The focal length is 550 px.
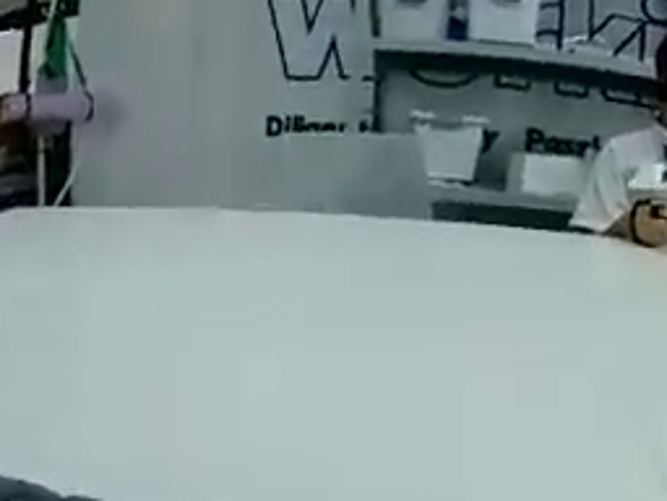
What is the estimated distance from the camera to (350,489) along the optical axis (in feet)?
0.834

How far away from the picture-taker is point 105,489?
0.246 m

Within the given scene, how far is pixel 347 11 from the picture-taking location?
2.561 meters

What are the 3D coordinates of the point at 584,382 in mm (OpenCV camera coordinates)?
(183, 96, 364)

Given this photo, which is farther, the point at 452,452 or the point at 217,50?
the point at 217,50

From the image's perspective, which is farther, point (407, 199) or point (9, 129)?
point (9, 129)

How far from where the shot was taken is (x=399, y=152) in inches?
63.03

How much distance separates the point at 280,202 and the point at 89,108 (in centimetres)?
110.1

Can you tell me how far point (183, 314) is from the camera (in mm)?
502

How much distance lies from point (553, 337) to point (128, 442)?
1.164ft

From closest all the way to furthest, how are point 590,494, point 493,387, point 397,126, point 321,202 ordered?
point 590,494 → point 493,387 → point 321,202 → point 397,126

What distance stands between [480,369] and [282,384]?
5.73 inches

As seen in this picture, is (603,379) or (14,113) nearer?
(603,379)

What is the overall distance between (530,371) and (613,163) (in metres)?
1.017

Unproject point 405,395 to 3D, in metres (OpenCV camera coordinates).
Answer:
(0.046, 0.096, 0.352)

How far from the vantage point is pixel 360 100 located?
8.683 ft

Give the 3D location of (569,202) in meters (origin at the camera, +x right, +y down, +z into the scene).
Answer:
(0.870, -0.190, 1.907)

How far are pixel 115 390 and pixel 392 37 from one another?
1.919 meters

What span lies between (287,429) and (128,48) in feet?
9.439

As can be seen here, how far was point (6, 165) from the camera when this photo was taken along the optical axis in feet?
8.575

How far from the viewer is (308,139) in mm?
1522

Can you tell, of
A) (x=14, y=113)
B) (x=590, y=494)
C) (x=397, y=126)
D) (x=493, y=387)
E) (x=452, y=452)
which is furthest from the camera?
(x=397, y=126)

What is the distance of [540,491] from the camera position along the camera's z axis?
243 millimetres
